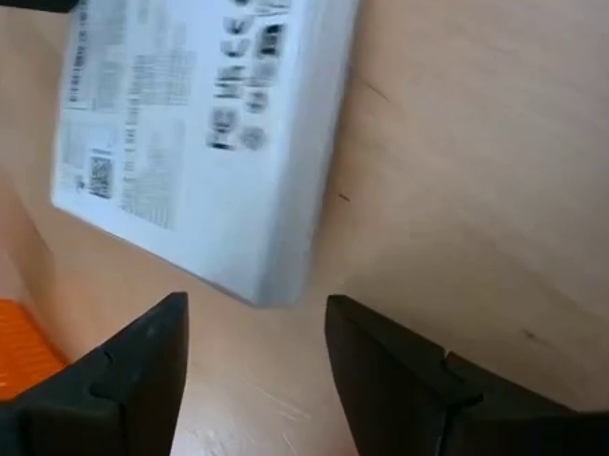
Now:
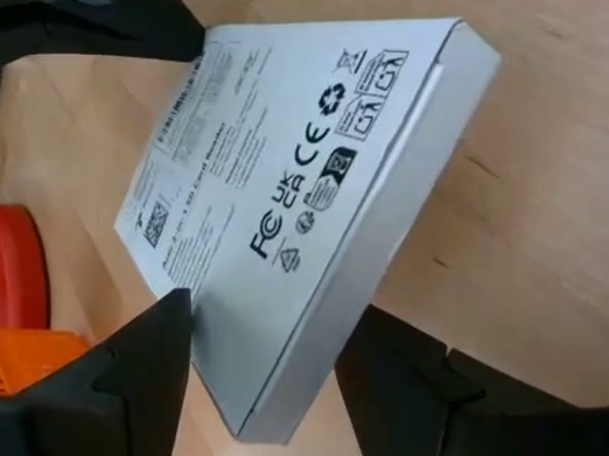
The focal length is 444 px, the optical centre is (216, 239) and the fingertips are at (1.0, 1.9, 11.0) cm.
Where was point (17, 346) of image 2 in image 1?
out of view
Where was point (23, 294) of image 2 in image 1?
out of view
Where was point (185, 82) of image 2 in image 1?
[76, 37]
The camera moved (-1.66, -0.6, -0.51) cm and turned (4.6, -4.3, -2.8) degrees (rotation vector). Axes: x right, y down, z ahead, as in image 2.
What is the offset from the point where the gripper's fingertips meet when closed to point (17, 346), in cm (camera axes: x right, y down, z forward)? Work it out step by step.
Match in image 1: out of view, so can't triangulate
Depth by eye: about 24.9 cm
Right of the camera = (x - centre x) * depth / focal length = (17 - 216) * 24.9 / 444 = -11.2 cm
Down from the camera = (y - centre y) * depth / focal length = (346 - 239) * 24.9 / 444 = 6.0 cm
From the fingertips = (right, down, depth) - fingertips = (-11.2, 6.0, 24.9) - (1.0, 1.9, 11.0) = (-12.2, 4.1, 13.9) cm
Would closing now pinch that exact spot? no
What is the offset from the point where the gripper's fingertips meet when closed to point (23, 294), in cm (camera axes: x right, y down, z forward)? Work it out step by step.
Match in image 1: out of view, so can't triangulate
Depth by eye: about 32.3 cm
Right of the camera = (x - centre x) * depth / focal length = (23 - 216) * 32.3 / 444 = -14.0 cm
Down from the camera = (y - centre y) * depth / focal length = (294 - 239) * 32.3 / 444 = 4.0 cm
From the fingertips = (right, down, depth) - fingertips = (-14.0, 4.0, 32.3) - (1.0, 1.9, 11.0) = (-15.0, 2.1, 21.3) cm
Would closing now pinch that exact spot? no
